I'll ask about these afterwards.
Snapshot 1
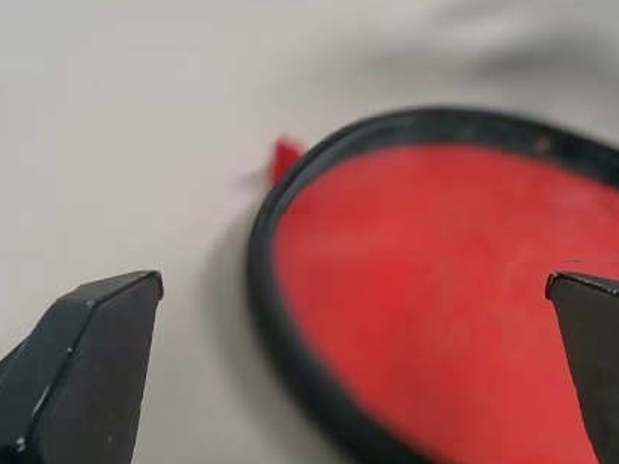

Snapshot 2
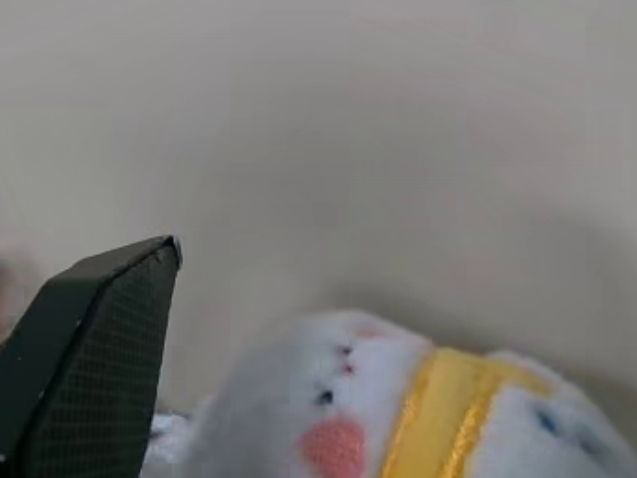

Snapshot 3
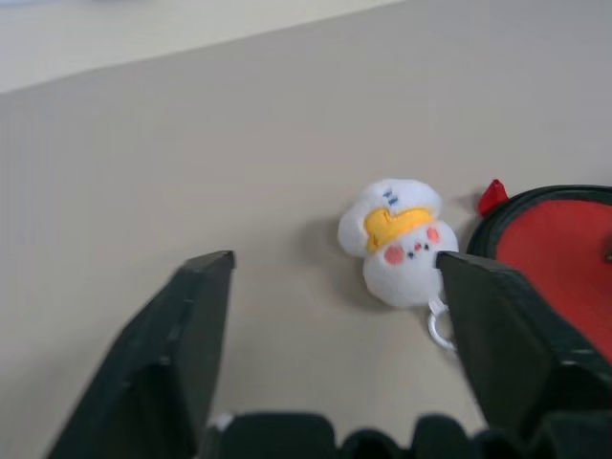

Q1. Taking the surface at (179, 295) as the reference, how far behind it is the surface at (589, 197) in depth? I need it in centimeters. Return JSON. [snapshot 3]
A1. {"value_cm": 16.3}

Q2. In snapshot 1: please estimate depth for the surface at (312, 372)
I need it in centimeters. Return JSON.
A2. {"value_cm": 17.2}

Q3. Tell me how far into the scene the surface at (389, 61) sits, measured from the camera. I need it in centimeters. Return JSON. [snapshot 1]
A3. {"value_cm": 32.4}

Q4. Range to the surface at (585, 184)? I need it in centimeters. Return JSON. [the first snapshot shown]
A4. {"value_cm": 25.3}

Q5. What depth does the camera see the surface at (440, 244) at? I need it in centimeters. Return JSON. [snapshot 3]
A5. {"value_cm": 18.5}

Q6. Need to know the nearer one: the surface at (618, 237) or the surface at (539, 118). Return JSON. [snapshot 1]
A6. {"value": "surface at (618, 237)"}

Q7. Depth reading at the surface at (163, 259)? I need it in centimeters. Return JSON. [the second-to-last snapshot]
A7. {"value_cm": 10.0}

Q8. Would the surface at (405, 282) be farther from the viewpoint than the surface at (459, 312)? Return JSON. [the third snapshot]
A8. {"value": true}

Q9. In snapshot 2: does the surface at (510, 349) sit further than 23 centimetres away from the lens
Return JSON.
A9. {"value": false}

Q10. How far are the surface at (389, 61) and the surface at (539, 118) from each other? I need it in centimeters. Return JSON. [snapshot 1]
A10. {"value_cm": 8.5}

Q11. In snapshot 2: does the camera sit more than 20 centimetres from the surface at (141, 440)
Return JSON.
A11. {"value": false}

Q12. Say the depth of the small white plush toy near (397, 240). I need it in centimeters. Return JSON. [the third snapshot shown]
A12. {"value_cm": 18.5}

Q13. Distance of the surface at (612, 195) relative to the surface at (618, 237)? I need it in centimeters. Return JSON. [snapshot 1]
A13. {"value_cm": 2.8}

